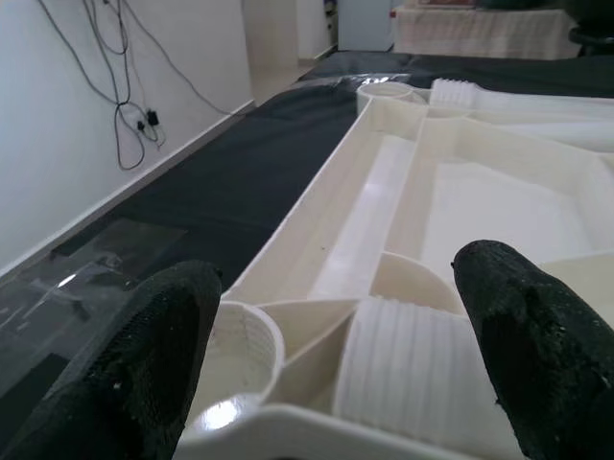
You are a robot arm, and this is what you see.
From the camera's viewpoint, is pixel 493,100 closer in than pixel 158,385? Answer yes or no. -> No
Tell me the distance from the viewpoint to pixel 195,336. Measure in inches. No need to be exact. -> 3 inches
Can you see whether pixel 560,349 or pixel 472,263 is farther from the camera? -> Pixel 472,263
what is distance of pixel 507,265 to the camera
Measure in inches. No need to be exact. -> 3 inches
